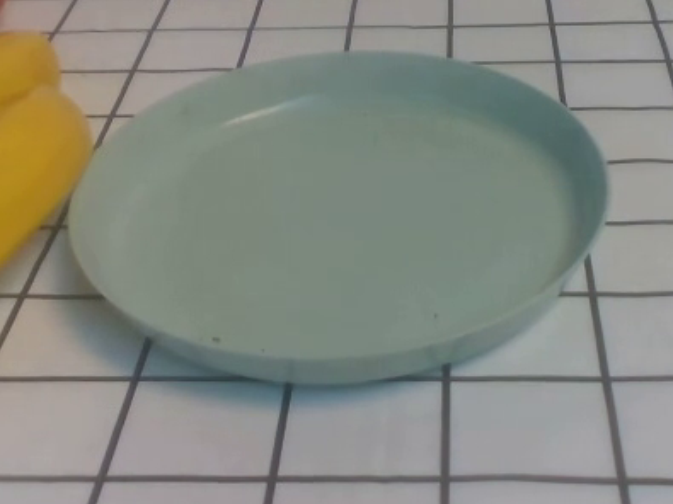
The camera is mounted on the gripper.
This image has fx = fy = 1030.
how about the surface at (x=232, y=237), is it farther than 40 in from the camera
No
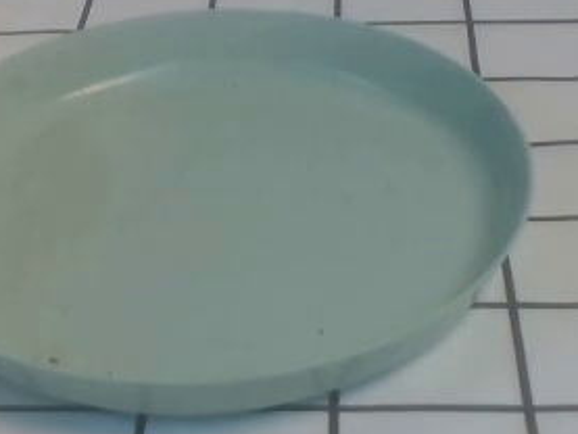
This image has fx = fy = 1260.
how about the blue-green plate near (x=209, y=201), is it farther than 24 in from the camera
No
